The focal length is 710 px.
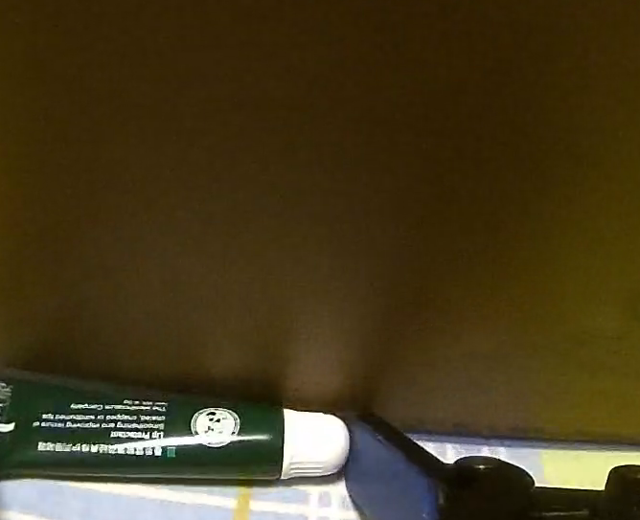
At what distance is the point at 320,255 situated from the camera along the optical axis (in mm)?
118

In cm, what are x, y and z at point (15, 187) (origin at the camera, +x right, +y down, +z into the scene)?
(-4.8, -1.2, 10.6)

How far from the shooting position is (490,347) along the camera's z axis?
0.454 ft

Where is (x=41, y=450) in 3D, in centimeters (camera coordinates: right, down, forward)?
(-5.6, 4.0, 13.5)

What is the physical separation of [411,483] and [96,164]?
0.230 ft

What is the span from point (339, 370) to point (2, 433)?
0.071 metres

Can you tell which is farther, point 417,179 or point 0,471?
point 0,471

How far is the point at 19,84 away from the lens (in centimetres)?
9.1

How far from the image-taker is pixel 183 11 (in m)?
0.083

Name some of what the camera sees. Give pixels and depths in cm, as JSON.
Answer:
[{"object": "box", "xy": [210, 167], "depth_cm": 10.3}, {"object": "tube", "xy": [152, 440], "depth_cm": 14.1}]

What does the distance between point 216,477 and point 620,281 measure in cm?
9.0

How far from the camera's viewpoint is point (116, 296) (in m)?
0.127

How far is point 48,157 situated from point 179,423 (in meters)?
0.067

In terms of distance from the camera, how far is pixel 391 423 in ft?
0.529

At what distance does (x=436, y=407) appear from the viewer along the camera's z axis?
0.157 meters

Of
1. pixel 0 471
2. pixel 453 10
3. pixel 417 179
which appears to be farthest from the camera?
pixel 0 471

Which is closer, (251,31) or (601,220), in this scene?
(251,31)

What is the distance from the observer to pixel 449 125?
97mm
